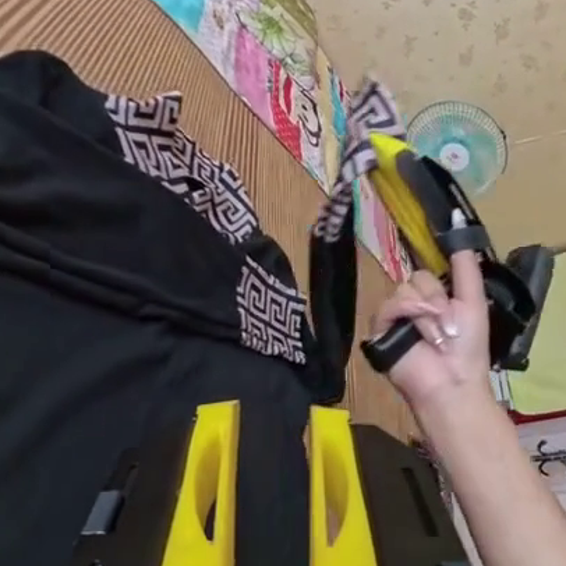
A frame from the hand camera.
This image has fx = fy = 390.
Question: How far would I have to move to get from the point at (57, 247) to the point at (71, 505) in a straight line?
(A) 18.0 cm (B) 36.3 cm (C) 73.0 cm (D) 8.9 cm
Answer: (A) 18.0 cm

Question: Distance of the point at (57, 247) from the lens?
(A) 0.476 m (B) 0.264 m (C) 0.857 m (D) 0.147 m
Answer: (B) 0.264 m

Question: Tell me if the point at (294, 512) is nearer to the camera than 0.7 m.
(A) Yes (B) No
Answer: (A) Yes

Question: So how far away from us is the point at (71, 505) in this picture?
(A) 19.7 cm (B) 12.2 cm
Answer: (A) 19.7 cm

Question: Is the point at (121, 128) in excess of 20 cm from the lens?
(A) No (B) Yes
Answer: (B) Yes

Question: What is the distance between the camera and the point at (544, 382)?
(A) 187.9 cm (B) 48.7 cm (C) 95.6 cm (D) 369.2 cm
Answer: (A) 187.9 cm

